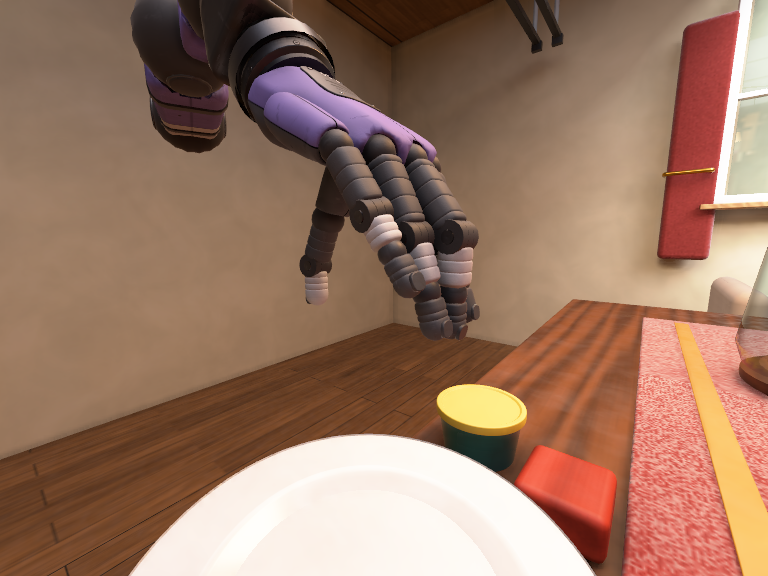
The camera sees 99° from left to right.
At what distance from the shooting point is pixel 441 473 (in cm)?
26.4

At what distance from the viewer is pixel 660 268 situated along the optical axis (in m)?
2.350

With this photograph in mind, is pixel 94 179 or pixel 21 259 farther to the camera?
pixel 94 179

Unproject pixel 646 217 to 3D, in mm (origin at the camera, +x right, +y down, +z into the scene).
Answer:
(1884, -506, 2362)

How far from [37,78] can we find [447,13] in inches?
118.46

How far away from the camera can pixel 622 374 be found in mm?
584

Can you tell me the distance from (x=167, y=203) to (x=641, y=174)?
3.189 metres

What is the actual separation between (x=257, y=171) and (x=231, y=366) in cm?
145.1

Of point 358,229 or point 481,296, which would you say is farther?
point 481,296

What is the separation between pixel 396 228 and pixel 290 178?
109.29 inches

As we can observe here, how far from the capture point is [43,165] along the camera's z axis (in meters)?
1.586

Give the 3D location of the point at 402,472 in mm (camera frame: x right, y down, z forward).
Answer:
(15, 149, 266)

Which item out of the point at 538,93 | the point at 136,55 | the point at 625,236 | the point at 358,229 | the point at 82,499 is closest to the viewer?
the point at 358,229

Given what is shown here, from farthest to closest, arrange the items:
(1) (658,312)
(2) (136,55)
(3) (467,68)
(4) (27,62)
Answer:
1. (3) (467,68)
2. (2) (136,55)
3. (4) (27,62)
4. (1) (658,312)

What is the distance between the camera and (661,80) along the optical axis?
2221mm

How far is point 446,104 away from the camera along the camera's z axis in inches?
125.36

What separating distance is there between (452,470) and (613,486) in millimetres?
140

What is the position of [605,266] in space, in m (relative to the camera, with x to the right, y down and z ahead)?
(1.718, -0.167, 2.553)

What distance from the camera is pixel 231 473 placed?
1.452 metres

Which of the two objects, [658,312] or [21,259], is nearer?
[658,312]

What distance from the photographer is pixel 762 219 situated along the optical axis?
2021 millimetres

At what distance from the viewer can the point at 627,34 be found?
2.299m

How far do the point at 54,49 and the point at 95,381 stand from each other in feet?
5.500
